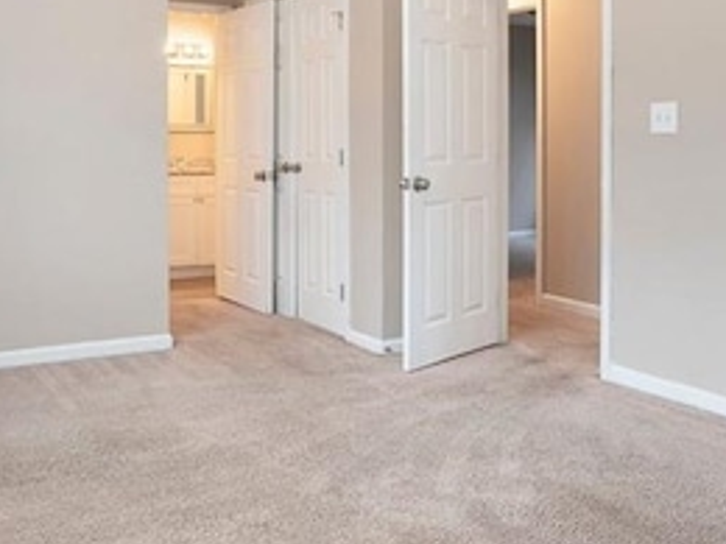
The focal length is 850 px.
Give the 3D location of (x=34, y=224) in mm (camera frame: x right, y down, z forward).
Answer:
(-1675, -253, 4277)

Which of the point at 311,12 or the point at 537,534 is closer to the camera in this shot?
the point at 537,534

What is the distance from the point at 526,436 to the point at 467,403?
425mm

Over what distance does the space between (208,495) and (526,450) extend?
1.17 meters

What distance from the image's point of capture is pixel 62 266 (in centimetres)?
437

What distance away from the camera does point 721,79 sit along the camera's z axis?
346 cm

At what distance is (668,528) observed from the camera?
8.68ft

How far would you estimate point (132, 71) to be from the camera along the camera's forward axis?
440 centimetres

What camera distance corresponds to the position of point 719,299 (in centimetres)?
361

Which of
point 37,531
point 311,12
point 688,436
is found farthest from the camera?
point 311,12

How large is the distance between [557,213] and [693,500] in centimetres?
319

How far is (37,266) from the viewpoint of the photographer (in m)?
4.31

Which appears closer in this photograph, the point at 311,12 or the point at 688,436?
the point at 688,436

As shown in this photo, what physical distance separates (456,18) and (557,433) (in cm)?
208

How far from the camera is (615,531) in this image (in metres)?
2.62

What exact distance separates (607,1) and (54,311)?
10.3ft

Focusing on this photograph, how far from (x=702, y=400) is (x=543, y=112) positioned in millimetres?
2675

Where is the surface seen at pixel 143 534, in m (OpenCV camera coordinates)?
(-0.64, 0.74, 2.56)

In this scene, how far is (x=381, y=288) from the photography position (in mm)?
4541

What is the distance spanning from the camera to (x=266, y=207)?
221 inches

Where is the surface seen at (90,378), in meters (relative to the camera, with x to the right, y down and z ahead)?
(-1.31, 0.49, 4.12)

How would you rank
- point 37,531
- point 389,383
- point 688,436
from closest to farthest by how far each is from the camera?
point 37,531 → point 688,436 → point 389,383

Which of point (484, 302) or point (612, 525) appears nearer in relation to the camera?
point (612, 525)
